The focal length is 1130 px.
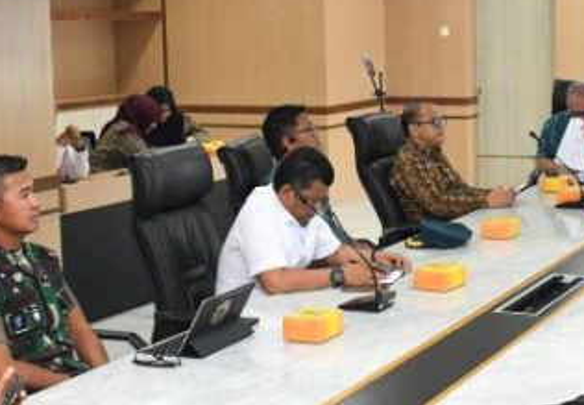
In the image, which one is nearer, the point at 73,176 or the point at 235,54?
the point at 73,176

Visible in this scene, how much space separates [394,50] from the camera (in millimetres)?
9446

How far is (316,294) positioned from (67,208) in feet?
7.81

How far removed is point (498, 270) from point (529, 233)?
67cm

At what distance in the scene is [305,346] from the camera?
288 cm

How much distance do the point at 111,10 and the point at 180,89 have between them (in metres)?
0.87

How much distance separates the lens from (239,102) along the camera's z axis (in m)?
9.21

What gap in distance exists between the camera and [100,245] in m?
5.75

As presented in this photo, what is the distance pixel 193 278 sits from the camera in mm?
3846

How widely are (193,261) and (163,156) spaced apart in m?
0.37

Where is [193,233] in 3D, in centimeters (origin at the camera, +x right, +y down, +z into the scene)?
(-33, 10, 389)

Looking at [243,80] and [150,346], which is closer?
[150,346]

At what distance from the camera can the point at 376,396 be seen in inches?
98.2

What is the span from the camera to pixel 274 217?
3609 mm

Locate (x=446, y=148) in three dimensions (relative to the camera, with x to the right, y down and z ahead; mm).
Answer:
(1291, -447, 9365)

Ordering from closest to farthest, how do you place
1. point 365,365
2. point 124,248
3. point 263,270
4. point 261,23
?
point 365,365, point 263,270, point 124,248, point 261,23

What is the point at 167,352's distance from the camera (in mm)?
2886

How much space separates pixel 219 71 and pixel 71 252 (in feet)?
13.0

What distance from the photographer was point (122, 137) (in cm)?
644

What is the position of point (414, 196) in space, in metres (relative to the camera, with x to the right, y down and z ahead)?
(0.54, -0.02, 4.90)

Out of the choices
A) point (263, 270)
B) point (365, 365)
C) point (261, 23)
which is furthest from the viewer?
point (261, 23)

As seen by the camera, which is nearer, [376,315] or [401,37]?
[376,315]

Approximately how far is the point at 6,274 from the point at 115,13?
6242mm
